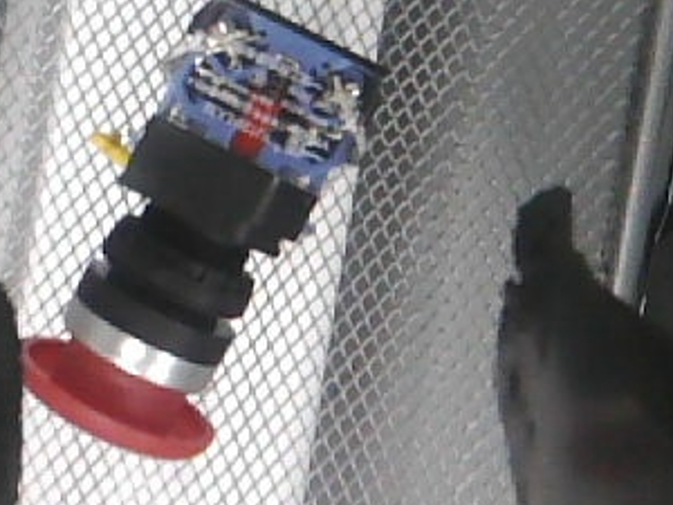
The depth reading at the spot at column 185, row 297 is 0.183 metres.
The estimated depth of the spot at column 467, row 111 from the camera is 0.272 metres.
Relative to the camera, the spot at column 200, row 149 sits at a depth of 0.178 metres.
